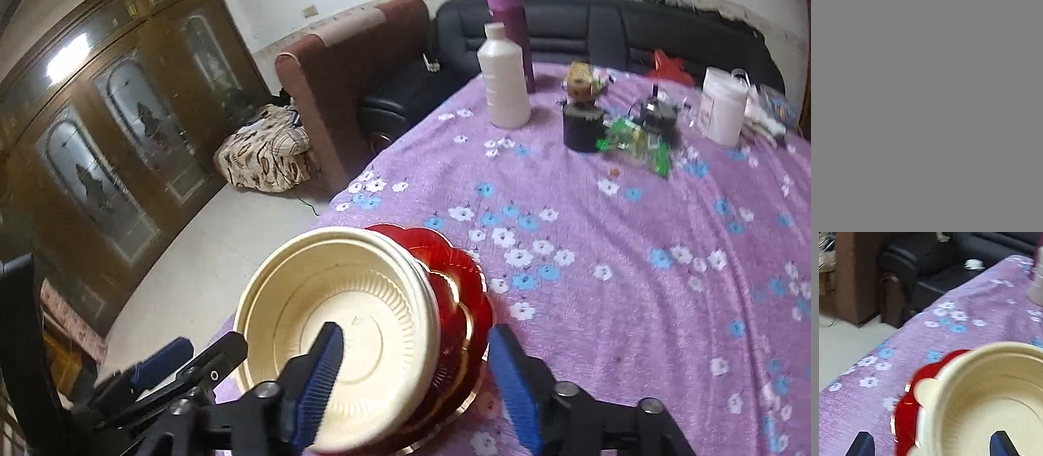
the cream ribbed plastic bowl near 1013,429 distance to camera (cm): 19.2
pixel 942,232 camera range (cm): 160.0
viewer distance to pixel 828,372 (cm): 128.1
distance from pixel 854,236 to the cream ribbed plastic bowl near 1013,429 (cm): 126.4
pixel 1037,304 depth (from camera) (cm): 49.2
